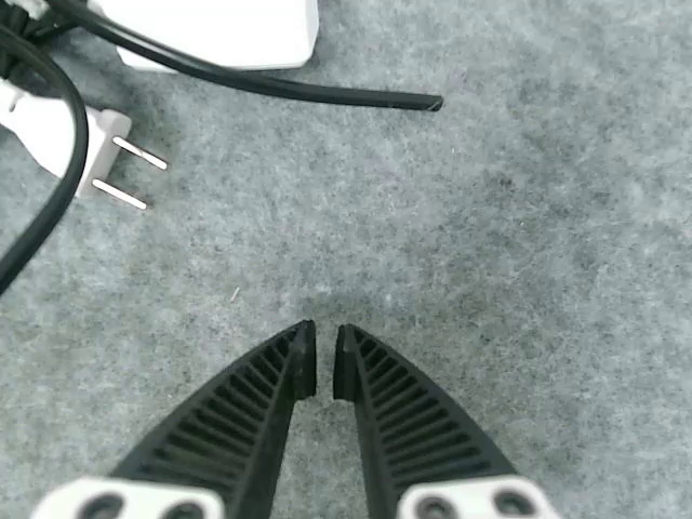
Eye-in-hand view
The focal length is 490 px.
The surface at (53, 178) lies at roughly 13.7 cm from the camera.
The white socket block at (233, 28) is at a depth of 12.4 cm.
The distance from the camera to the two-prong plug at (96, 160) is 13.2 cm.
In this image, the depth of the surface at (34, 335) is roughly 13.3 cm.
